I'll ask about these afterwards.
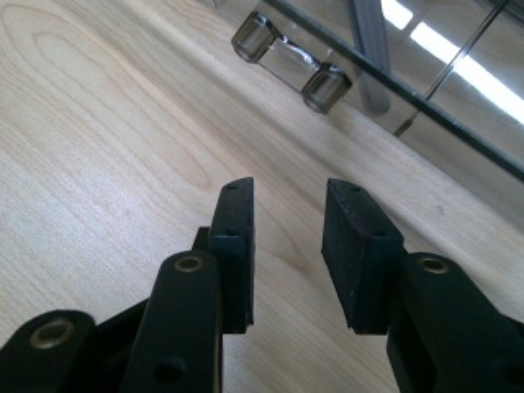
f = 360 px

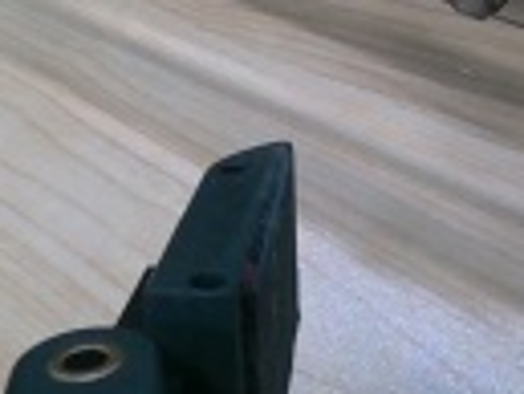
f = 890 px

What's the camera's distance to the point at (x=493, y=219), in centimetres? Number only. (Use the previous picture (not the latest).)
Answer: 13
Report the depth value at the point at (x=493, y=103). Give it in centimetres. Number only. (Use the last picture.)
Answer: 16
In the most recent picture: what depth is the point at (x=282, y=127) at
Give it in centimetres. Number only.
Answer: 17
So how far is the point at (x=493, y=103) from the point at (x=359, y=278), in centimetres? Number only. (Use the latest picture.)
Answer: 5
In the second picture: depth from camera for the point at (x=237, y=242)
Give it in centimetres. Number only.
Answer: 8
